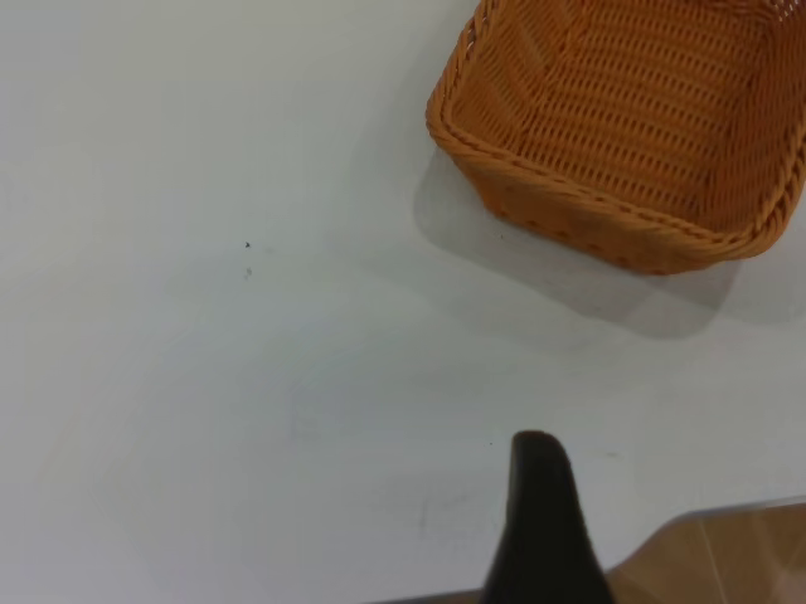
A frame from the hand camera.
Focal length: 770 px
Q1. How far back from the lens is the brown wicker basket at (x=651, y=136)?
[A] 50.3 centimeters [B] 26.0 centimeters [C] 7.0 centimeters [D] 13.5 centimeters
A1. A

